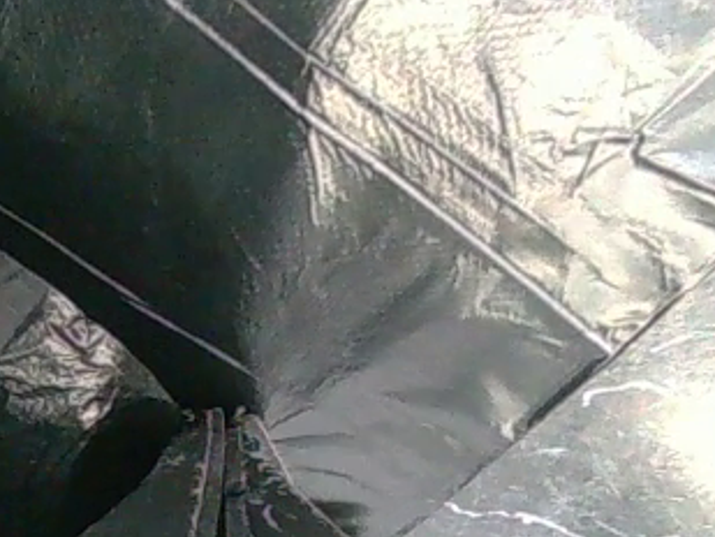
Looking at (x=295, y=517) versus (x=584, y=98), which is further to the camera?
(x=584, y=98)

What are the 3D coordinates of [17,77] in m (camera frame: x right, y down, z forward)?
(-0.044, -0.025, 0.113)

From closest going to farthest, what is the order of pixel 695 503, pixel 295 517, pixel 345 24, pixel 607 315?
1. pixel 295 517
2. pixel 345 24
3. pixel 607 315
4. pixel 695 503

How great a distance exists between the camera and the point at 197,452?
0.367 ft

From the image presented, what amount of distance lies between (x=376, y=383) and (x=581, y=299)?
3.4 cm

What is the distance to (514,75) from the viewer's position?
0.122 metres

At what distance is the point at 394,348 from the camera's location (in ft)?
0.469

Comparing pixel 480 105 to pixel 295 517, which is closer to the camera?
pixel 295 517

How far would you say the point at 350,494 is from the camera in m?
0.159

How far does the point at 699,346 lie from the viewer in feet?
0.490

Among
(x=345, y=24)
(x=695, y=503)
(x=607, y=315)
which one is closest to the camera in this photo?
(x=345, y=24)

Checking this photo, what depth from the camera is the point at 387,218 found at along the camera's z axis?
131mm

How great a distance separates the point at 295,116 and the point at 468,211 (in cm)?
2.9

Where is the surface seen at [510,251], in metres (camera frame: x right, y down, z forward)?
(0.022, -0.002, 0.136)

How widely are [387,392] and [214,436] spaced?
35 millimetres

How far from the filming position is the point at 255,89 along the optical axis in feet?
0.388

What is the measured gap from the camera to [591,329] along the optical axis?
5.73 inches

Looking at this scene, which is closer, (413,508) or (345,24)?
(345,24)

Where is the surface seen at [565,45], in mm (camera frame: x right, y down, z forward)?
(26, -28, 121)

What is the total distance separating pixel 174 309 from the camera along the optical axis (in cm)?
13.4

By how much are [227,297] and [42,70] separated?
0.137 ft

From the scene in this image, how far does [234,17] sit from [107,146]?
24 millimetres
